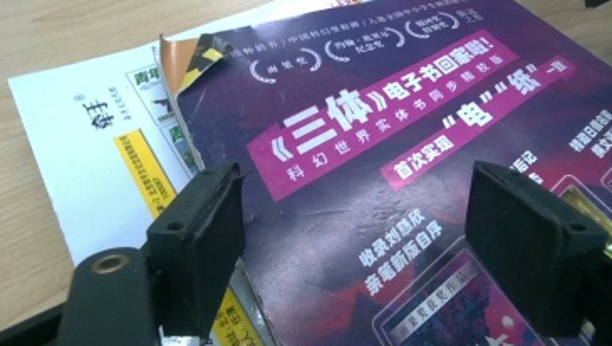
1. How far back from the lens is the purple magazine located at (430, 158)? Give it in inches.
About 4.8 in.
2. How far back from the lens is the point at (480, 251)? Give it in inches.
About 3.6 in.
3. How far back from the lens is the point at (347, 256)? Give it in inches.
About 4.3 in.
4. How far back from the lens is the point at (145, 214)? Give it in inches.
About 4.6 in.
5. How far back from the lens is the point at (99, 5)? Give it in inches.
About 8.4 in.
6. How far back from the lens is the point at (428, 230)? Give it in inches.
About 4.0 in.
